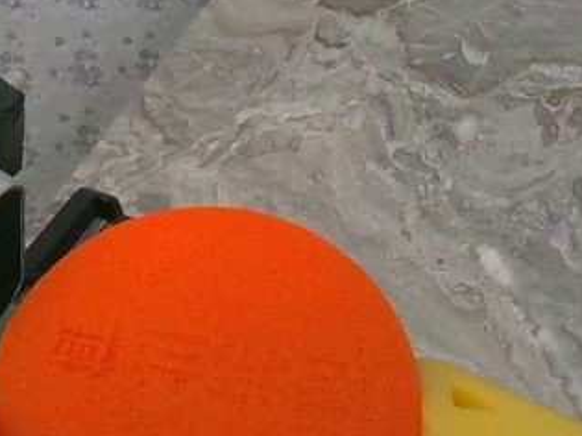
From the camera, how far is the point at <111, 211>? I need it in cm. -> 16.8
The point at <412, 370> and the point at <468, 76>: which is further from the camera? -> point at <468, 76>
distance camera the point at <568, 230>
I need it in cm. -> 46.2
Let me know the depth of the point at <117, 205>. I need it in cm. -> 17.0
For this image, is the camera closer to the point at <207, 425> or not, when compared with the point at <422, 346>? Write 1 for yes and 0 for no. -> 1
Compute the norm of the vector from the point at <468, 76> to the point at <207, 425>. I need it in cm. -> 51.7
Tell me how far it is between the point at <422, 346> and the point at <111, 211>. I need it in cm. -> 32.9
